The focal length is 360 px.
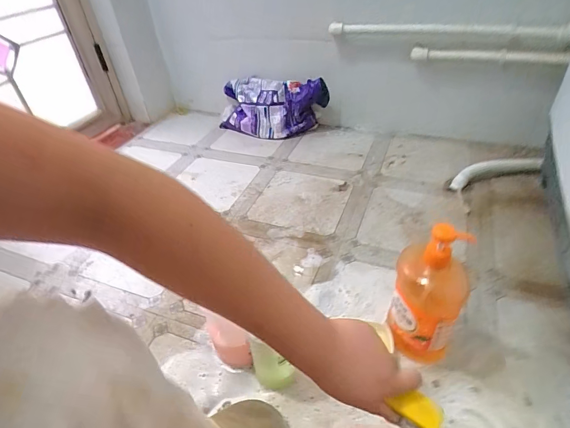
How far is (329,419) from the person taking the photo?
54.7 cm

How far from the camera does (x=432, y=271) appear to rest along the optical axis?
51.9 cm

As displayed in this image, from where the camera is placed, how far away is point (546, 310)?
643 mm

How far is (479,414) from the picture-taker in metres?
0.535

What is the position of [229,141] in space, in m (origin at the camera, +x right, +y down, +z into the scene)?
(-0.202, -0.266, 1.302)

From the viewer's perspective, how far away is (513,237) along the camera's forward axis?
78.9cm

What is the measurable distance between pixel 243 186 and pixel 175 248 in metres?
0.787

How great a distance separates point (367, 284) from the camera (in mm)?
732

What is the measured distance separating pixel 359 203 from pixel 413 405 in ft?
2.121

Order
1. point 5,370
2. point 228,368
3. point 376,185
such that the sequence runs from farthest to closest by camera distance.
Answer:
point 376,185, point 228,368, point 5,370

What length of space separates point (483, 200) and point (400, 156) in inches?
10.89

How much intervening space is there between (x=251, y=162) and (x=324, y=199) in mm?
304

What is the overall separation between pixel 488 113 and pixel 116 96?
4.252 feet

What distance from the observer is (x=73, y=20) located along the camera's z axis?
3.639 feet

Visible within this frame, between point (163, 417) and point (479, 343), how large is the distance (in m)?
0.562

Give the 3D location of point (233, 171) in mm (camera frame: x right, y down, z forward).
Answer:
(-158, -130, 1091)

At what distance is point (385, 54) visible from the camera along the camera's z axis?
3.435ft

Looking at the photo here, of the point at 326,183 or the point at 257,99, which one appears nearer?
the point at 326,183

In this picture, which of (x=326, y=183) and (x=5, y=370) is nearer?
(x=5, y=370)

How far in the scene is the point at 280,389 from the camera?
58.5cm

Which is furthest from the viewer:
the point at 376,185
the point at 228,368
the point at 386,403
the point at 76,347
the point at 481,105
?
the point at 481,105

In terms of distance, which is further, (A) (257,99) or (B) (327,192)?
(A) (257,99)

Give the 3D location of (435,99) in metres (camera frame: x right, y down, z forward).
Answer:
(0.511, -0.388, 1.202)
